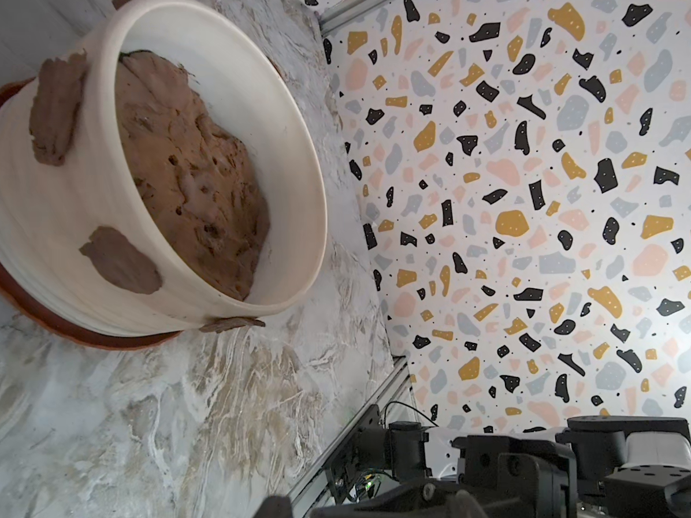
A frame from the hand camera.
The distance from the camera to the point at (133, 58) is 296 millimetres.
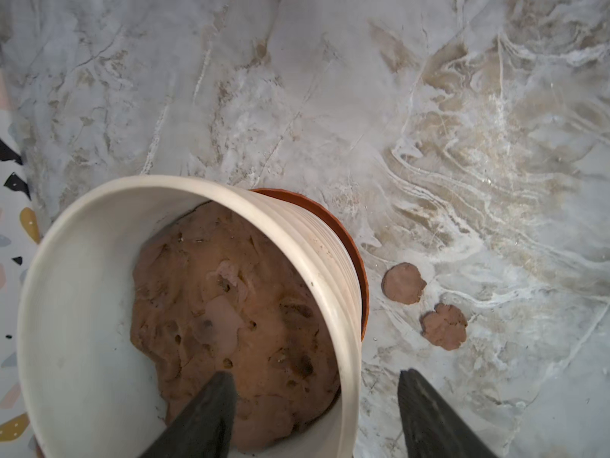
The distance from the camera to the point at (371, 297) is 272 millimetres.
